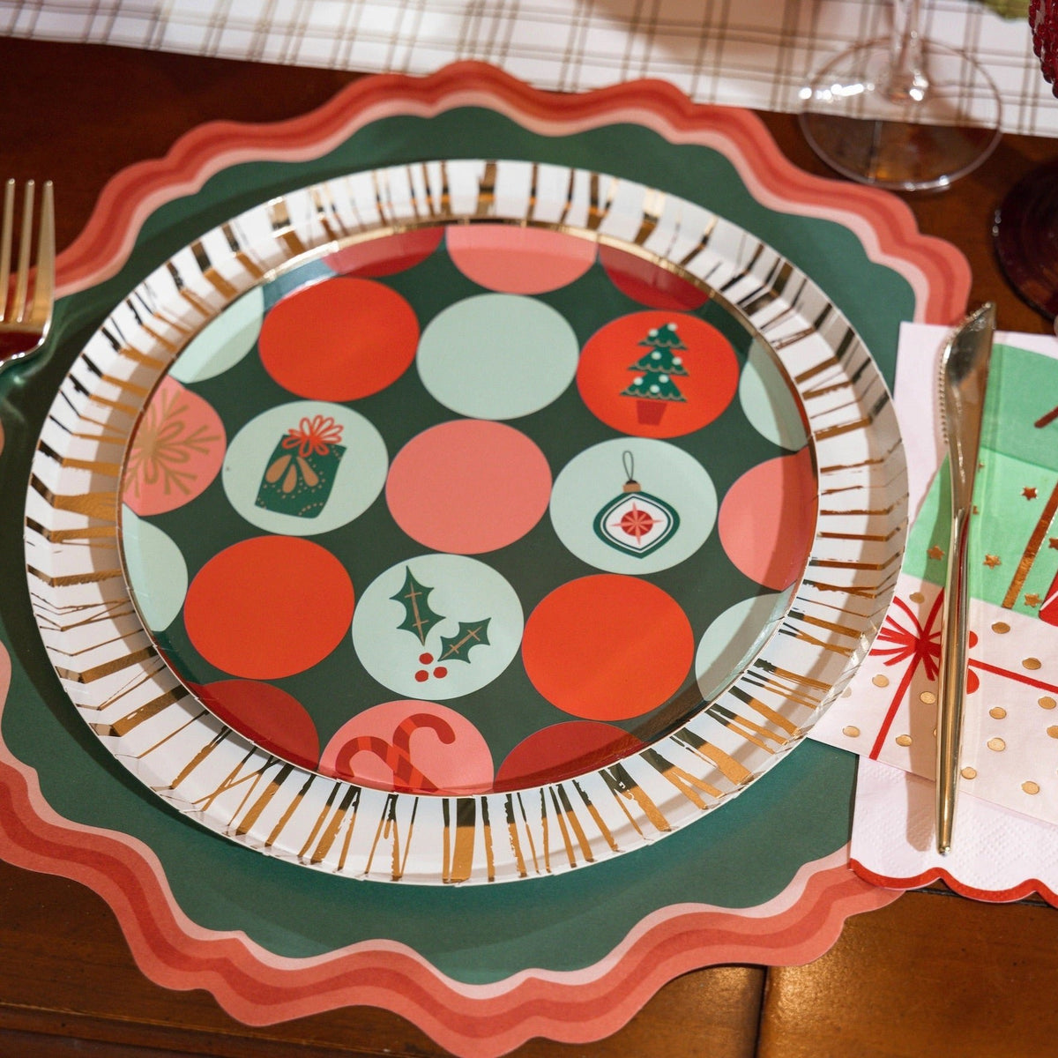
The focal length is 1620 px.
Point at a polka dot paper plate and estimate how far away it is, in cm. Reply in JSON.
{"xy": [465, 523], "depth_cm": 51.1}
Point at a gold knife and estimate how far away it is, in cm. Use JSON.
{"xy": [953, 615], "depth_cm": 48.4}
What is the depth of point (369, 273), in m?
0.559
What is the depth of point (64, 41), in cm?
63.2
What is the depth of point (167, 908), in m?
0.467
